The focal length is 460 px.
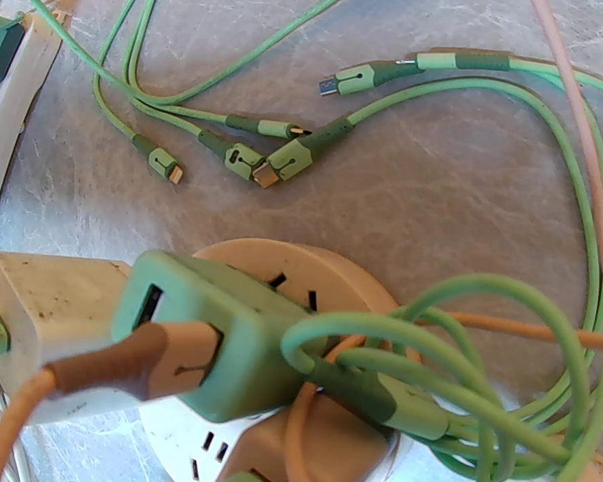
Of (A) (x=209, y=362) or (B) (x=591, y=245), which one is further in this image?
(B) (x=591, y=245)

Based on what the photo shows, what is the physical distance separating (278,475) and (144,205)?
0.494ft

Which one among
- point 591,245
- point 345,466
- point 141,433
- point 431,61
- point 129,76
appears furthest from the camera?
point 129,76

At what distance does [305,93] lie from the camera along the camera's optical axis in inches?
6.73

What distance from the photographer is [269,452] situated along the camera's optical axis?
0.268ft

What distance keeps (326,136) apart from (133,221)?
3.93 inches

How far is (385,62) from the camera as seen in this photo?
154mm

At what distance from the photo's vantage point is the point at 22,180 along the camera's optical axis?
253 mm

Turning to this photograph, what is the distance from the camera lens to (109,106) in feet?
0.721

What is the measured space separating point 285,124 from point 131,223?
8.9 centimetres

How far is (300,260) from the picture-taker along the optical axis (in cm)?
13.9

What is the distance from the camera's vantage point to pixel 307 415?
0.300 ft

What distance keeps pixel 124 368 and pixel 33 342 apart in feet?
0.146

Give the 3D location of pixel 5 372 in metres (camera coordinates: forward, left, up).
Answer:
(0.104, 0.083, -0.035)

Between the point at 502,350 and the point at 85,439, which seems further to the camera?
the point at 85,439

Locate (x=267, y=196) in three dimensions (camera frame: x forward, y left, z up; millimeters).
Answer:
(173, 13, 17)

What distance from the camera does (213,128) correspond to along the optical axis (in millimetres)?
187

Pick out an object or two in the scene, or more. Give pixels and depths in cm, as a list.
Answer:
- round beige-and-white socket (305,270): 13.7 cm
- cream plug (50,316): 10.0 cm
- green plug (254,354): 8.4 cm
